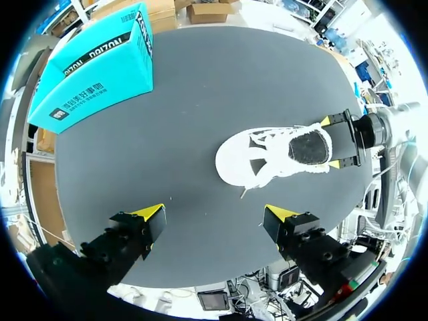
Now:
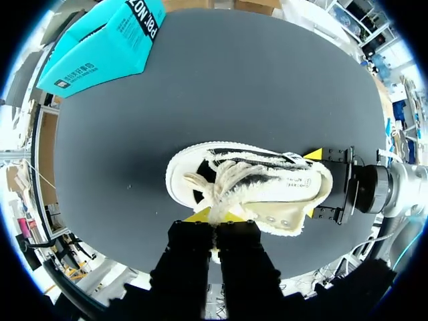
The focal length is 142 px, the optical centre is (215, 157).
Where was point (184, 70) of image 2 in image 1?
[192, 83]
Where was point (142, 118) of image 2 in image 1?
[167, 130]
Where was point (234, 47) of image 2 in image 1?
[225, 59]
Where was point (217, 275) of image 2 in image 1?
[271, 252]
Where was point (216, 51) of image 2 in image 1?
[213, 63]
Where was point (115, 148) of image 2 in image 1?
[143, 165]
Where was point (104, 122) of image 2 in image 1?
[121, 144]
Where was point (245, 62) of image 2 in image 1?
[238, 69]
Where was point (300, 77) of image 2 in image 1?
[280, 72]
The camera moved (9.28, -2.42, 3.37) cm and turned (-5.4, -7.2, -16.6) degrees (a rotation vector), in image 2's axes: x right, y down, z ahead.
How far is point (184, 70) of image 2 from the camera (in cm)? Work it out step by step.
Match in image 1: (192, 83)
Lens distortion: too large to triangulate
Depth by eye: about 22.2 cm
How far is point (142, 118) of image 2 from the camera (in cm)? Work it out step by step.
Match in image 1: (167, 130)
Lens distortion: too large to triangulate
Depth by eye: about 22.3 cm
